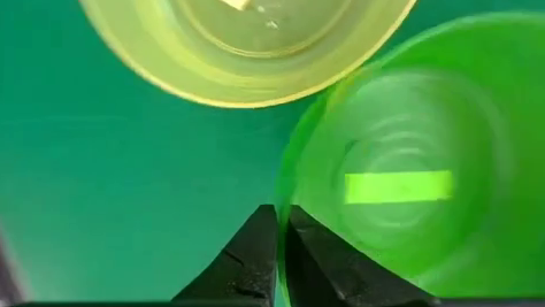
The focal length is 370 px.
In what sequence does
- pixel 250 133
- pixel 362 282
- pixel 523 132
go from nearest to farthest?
pixel 362 282 → pixel 523 132 → pixel 250 133

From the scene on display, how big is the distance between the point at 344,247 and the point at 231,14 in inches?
4.73

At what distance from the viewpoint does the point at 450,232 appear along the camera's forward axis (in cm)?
15.9

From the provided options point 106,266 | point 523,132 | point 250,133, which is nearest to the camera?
point 523,132

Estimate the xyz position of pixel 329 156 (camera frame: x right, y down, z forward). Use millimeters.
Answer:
(22, 1, 150)

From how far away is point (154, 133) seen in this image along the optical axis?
7.17 inches

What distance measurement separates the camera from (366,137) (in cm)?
15.2

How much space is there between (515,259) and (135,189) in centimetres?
17.2

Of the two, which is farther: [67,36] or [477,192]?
[67,36]

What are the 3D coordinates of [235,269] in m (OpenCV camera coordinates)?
(-0.007, 0.021, 0.068)

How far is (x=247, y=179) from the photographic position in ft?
0.594

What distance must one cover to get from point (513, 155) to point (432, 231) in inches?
1.65

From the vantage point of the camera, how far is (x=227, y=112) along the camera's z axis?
17.5 centimetres

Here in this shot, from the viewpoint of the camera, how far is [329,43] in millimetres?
153

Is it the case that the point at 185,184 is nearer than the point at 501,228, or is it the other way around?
the point at 501,228

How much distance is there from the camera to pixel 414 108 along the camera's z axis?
15.0 cm

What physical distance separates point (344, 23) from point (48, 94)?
149mm

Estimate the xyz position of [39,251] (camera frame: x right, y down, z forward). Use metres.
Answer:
(-0.135, 0.057, 0.209)

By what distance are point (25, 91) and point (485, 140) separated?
216 mm

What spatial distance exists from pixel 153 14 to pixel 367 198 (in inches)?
4.51

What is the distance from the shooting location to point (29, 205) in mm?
203

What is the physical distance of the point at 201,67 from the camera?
5.92 inches

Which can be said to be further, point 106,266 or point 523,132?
point 106,266
